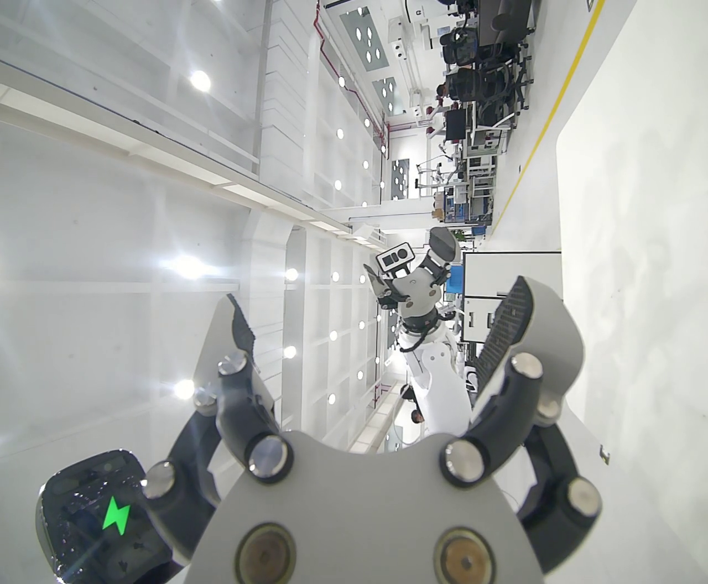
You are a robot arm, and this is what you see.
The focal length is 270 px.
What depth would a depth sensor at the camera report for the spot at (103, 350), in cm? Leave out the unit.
243

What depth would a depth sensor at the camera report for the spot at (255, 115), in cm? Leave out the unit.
387

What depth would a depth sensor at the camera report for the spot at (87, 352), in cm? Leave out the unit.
231

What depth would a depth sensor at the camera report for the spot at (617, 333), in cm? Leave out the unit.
36

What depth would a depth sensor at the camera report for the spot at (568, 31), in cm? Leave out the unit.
197

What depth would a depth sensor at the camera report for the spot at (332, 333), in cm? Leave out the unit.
527

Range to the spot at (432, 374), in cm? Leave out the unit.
45

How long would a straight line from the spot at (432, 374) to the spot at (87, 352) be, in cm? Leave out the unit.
331

